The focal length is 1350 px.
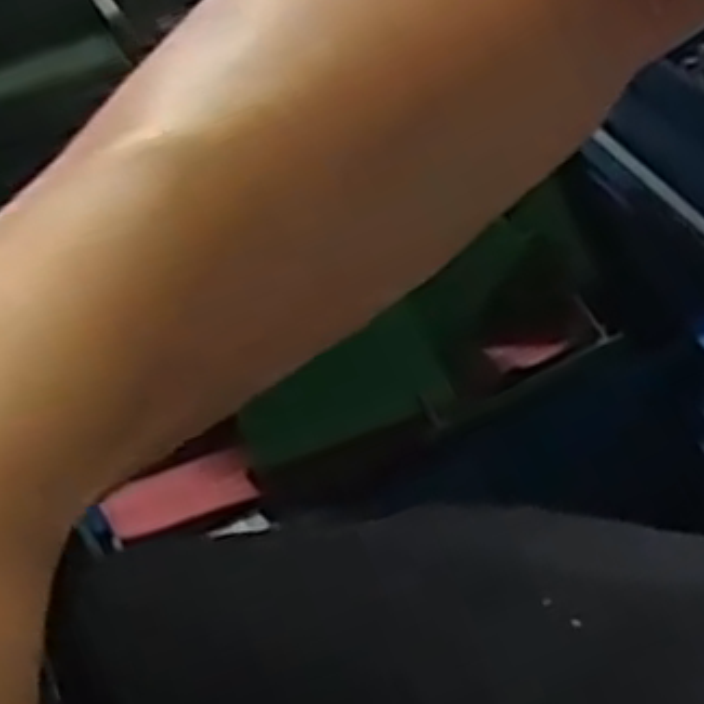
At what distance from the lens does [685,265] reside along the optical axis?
92.0 cm

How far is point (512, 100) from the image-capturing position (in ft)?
0.932

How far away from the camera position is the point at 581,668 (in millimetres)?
477

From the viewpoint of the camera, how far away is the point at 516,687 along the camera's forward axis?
0.483m

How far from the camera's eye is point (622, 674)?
46.9 centimetres

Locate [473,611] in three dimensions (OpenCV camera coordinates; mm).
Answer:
(46, 98, 509)

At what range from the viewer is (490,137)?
0.281 meters

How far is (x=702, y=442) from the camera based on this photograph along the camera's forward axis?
96.0cm

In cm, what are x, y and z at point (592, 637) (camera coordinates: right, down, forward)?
(8.5, 10.1, 47.9)

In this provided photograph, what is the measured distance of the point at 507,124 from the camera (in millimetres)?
287

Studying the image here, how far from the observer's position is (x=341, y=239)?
251 mm

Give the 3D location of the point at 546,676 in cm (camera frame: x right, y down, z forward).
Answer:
(6.9, 11.5, 48.0)
